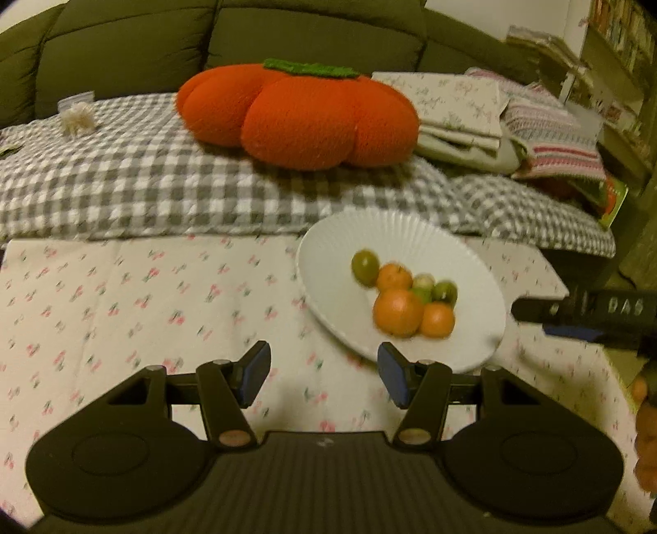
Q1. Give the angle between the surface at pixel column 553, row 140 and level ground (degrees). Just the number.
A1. 37

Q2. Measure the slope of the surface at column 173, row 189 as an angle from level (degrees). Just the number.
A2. 33

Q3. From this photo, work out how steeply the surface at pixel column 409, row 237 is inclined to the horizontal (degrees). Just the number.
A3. 31

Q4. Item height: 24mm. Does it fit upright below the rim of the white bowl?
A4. Yep.

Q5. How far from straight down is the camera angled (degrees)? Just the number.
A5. 47

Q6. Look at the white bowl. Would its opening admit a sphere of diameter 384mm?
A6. Nope.

